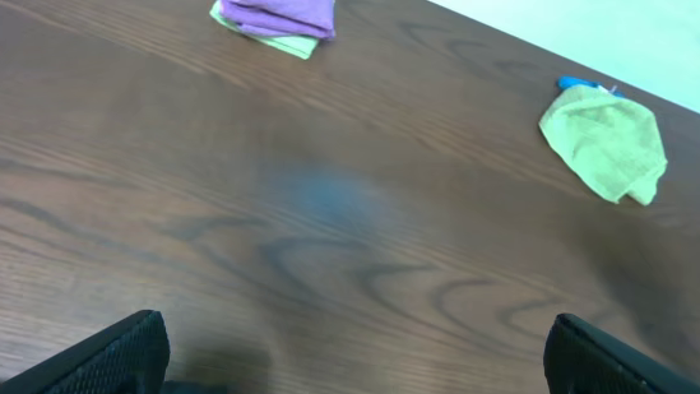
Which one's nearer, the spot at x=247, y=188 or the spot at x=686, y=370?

I'd say the spot at x=247, y=188.

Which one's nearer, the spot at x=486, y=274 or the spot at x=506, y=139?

I'd say the spot at x=486, y=274.

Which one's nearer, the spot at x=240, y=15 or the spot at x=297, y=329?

I'd say the spot at x=297, y=329.

